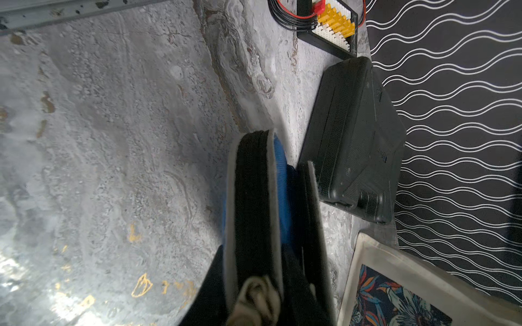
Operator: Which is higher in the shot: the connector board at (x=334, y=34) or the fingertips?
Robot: The connector board at (x=334, y=34) is higher in the shot.
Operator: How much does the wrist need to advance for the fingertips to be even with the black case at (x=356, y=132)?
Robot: Close to 15.8 cm.
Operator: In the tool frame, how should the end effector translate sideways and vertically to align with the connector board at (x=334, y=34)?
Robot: Aligning the claw with the connector board at (x=334, y=34) in the gripper's own frame takes 11.9 cm right and 11.8 cm up.
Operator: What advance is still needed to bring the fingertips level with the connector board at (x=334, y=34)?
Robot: Still 26.7 cm.
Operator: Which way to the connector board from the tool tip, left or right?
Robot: For the connector board, it's right.
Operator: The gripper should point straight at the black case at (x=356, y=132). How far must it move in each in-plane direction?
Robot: 12.6 cm right and 0.8 cm up to line up with the black case at (x=356, y=132).
